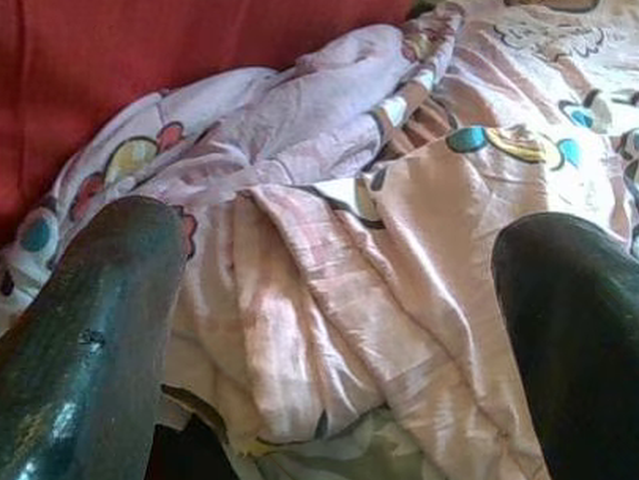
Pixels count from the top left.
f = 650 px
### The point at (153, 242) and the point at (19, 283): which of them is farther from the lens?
Checking the point at (153, 242) against the point at (19, 283), the farther from the camera turns out to be the point at (19, 283).

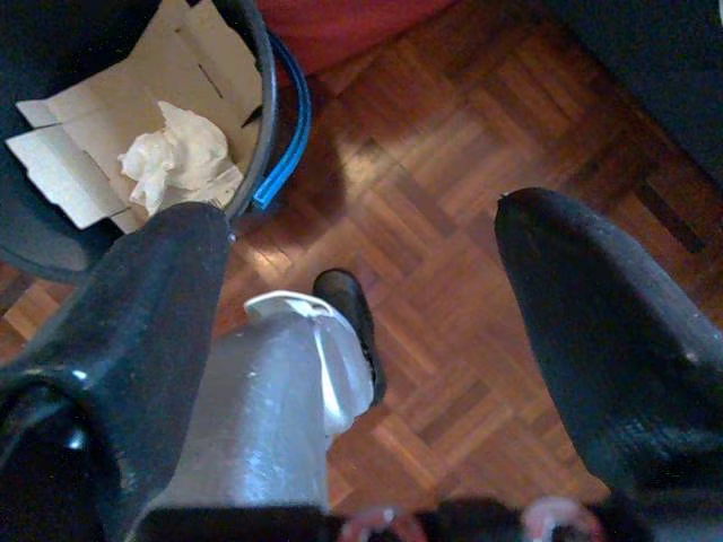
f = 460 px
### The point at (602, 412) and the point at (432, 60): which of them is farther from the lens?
Checking the point at (602, 412) against the point at (432, 60), the farther from the camera turns out to be the point at (432, 60).

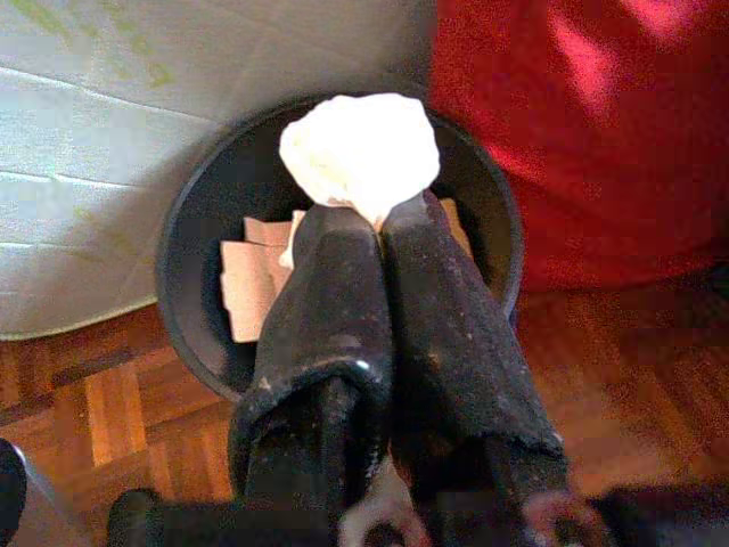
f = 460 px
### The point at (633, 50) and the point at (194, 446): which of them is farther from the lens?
Checking the point at (633, 50) against the point at (194, 446), the farther from the camera turns out to be the point at (194, 446).

